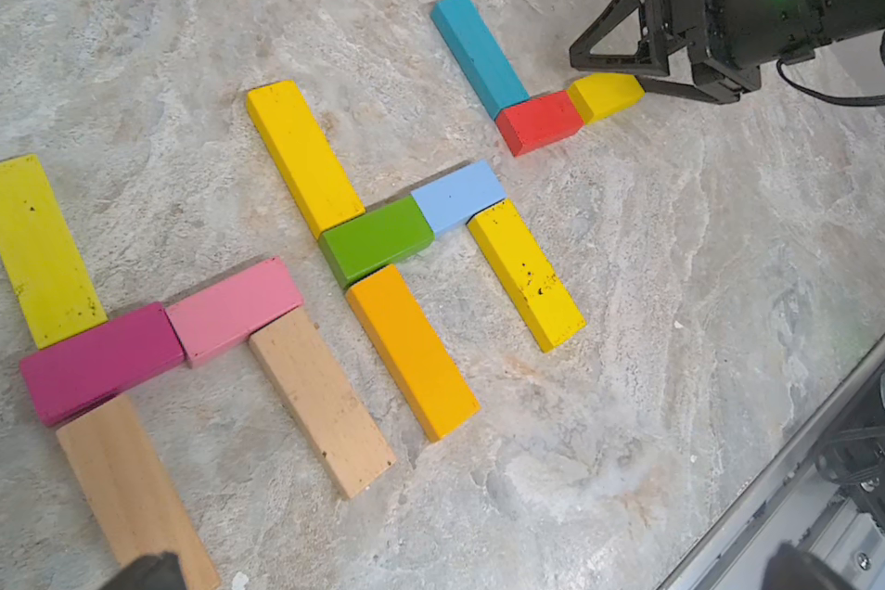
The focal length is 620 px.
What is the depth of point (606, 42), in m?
0.456
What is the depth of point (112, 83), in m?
0.333
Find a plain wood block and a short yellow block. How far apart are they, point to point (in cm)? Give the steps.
Plain wood block: pixel (296, 358), depth ≈ 31.2 cm
Short yellow block: pixel (537, 292), depth ≈ 38.0 cm
Gap across the image ≈ 12.9 cm
Depth gap = 38.0 − 31.2 = 6.8 cm
Total distance = √(gap across the image² + depth gap²) = √(12.9² + 6.8²) = 14.6 cm
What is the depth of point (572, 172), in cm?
43.4
